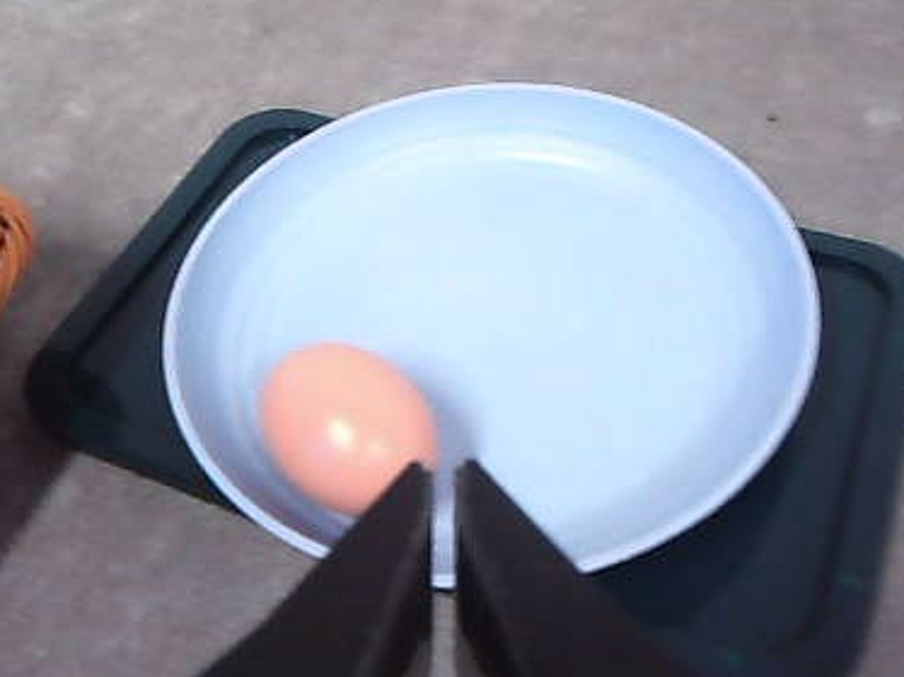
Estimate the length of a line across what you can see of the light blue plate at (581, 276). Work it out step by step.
Actual size ≈ 19.5 cm
Edges: (164, 370), (815, 294)
Size in pixels = √((815 - 164)² + (370 - 294)²) = 655 px
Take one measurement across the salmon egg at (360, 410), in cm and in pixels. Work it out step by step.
Actual size ≈ 4.3 cm
Edges: (276, 463), (409, 380)
Size in pixels = √((409 - 276)² + (463 - 380)²) = 157 px
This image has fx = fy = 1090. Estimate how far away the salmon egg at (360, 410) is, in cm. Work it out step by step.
Distance = focal length · actual size / size in pixels = 1090 · 4.3 / 157 = 29.9 cm
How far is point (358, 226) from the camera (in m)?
0.39
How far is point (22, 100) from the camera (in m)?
0.47
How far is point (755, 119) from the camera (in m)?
0.43
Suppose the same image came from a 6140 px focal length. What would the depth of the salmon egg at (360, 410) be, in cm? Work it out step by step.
Distance = focal length · actual size / size in pixels = 6140 · 4.3 / 157 = 168.2 cm
